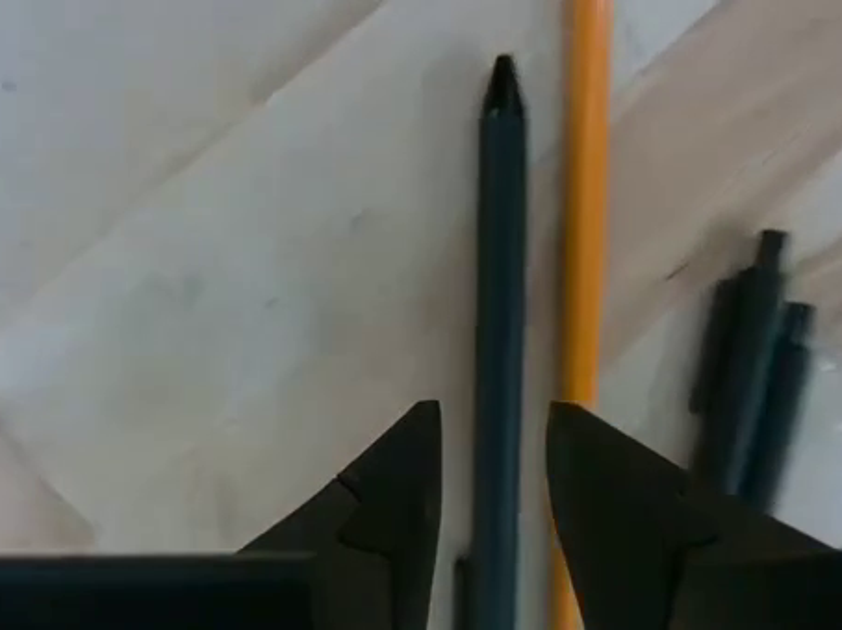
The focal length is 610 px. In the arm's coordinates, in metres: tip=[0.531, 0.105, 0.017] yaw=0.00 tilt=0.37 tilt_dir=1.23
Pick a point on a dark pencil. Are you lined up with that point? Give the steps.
Dark pencil: pixel (501, 315)
Where the gripper would land: (491, 422)
Error right in the picture ≈ 0.002 m
Error up in the picture ≈ 0.021 m
Picture right, in the arm's axes = (cos(yaw), sin(yaw)) = (cos(0.00), sin(0.00)) = (1.000, 0.000)
Picture up, in the arm's axes = (-sin(yaw), cos(yaw)) = (0.000, 1.000)
Move = error right × picture right + error up × picture up = 0.002 × (1.000, 0.000) + 0.021 × (0.000, 1.000) = (0.002, 0.021) m
Target = tip + move = (0.531, 0.105) + (0.002, 0.021) = (0.533, 0.126) m
Length of the move = √(0.002² + 0.021²) = 0.021 m
Lined up (within 0.02 m)? 0.021 ≥ 0.02, so no
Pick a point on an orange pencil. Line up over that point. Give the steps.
Orange pencil: pixel (585, 241)
Where the gripper would land: (491, 422)
Error right in the picture ≈ 0.019 m
Error up in the picture ≈ 0.036 m
Picture right, in the arm's axes = (cos(yaw), sin(yaw)) = (cos(0.00), sin(0.00)) = (1.000, 0.000)
Picture up, in the arm's axes = (-sin(yaw), cos(yaw)) = (0.000, 1.000)
Move = error right × picture right + error up × picture up = 0.019 × (1.000, 0.000) + 0.036 × (0.000, 1.000) = (0.019, 0.036) m
Target = tip + move = (0.531, 0.105) + (0.019, 0.036) = (0.550, 0.141) m
Length of the move = √(0.019² + 0.036²) = 0.041 m
Already lined up (within 0.02 m)? 0.041 ≥ 0.02, so no
